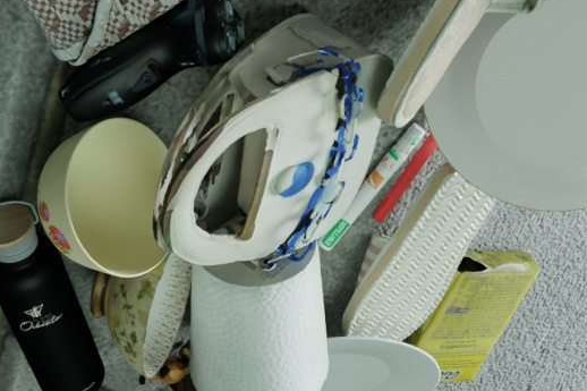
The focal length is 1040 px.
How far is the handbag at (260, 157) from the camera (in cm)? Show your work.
Endpoints: (331, 26), (196, 266)
True size: about 20.5 cm
Apparent size = sqrt((331 - 196)^2 + (266 - 26)^2) = 275 px
Depth = focal length * true size / apparent size = 1040 * 20.5 / 275 = 77.5 cm
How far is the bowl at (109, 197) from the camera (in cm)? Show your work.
Endpoints: (114, 117), (114, 276)
True size: about 12.1 cm
Apparent size = 276 - 117 = 159 px
Depth = focal length * true size / apparent size = 1040 * 12.1 / 159 = 79.1 cm
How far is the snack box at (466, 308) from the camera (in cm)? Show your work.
Endpoints: (526, 252), (440, 381)
True size: about 17.0 cm
Apparent size = sqrt((526 - 440)^2 + (381 - 252)^2) = 155 px
Depth = focal length * true size / apparent size = 1040 * 17.0 / 155 = 114.1 cm
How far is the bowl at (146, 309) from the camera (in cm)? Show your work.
Endpoints: (156, 266), (155, 378)
True size: about 9.4 cm
Apparent size = sqrt((156 - 155)^2 + (378 - 266)^2) = 112 px
Depth = focal length * true size / apparent size = 1040 * 9.4 / 112 = 87.3 cm
